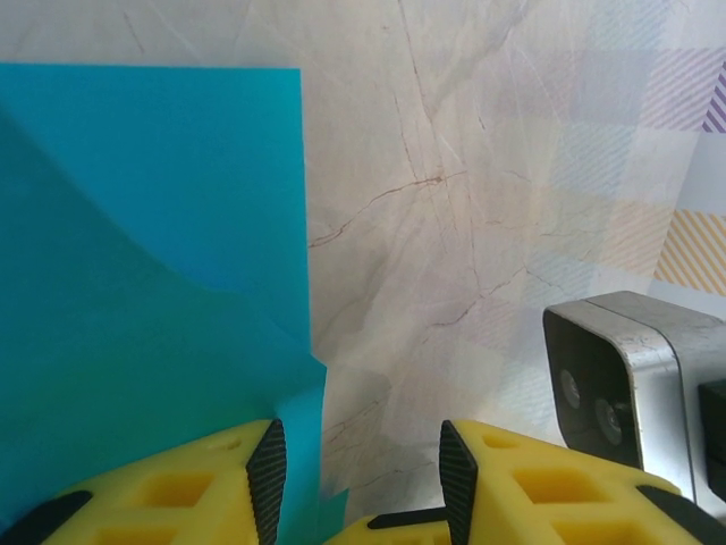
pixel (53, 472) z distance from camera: 6 cm.
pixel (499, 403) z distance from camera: 21 cm.
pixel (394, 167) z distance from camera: 10 cm.
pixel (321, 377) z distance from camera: 10 cm.
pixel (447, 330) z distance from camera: 15 cm.
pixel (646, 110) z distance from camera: 26 cm.
